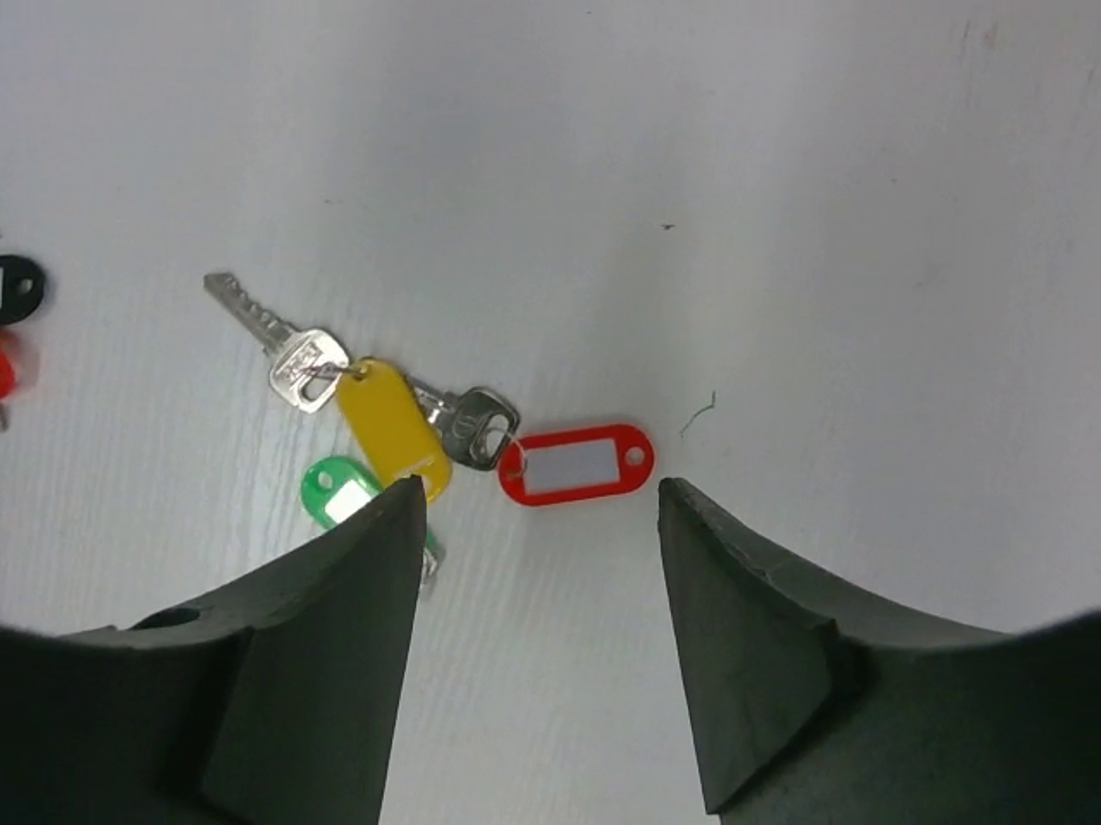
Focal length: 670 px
Would it be wrong to deny that the red tag at x=575, y=464 is to the right of the green-tagged key at x=338, y=485, from the camera's perspective?
yes
Does moving the silver key at x=296, y=351 a short way to the left in the image take it farther from the red tag at x=575, y=464?
yes
